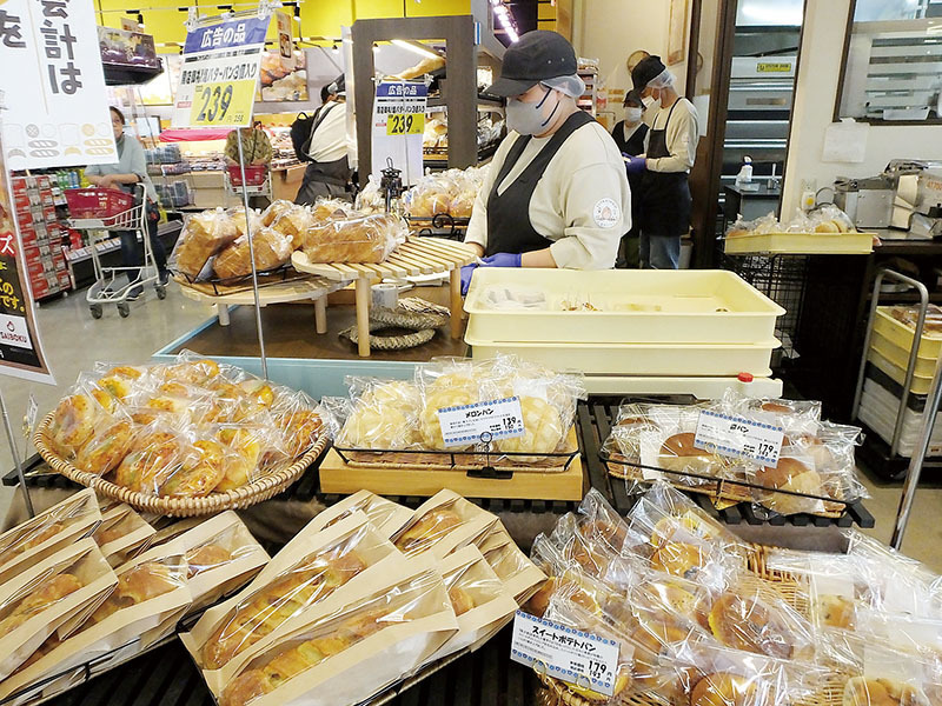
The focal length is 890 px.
Prompt: farther from camera: the wicker basket of bread at (183, 435) or the loaf of bread at (279, 603)?
A: the wicker basket of bread
B: the loaf of bread
Response: A: the wicker basket of bread

Prompt: Quick one: depth of the wooden display stand at (452, 479)?
A: 0.86 m
B: 1.28 m
Response: B: 1.28 m

Prompt: Work out how far the price tag holder at (565, 653) is from the wicker basket of bread at (183, 435).
A: 0.36 m
B: 0.64 m
Response: B: 0.64 m

Prompt: Tell me the distance from the viewpoint to the spot at pixel (524, 280).
A: 0.48 m
B: 0.94 m
C: 1.83 m
Response: C: 1.83 m

Prompt: I want to know how far the price tag holder at (565, 653) is from the camera.
A: 0.72 m
B: 1.05 m
Response: B: 1.05 m

Prompt: How far from the spot at pixel (158, 445) is the spot at pixel (59, 145)?
A: 0.69 m
B: 0.45 m
Response: B: 0.45 m

Prompt: Can you tell how far the spot at pixel (158, 445) is from the camera?
A: 0.68 m
B: 1.28 m
C: 2.40 m
D: 4.50 m
Response: B: 1.28 m

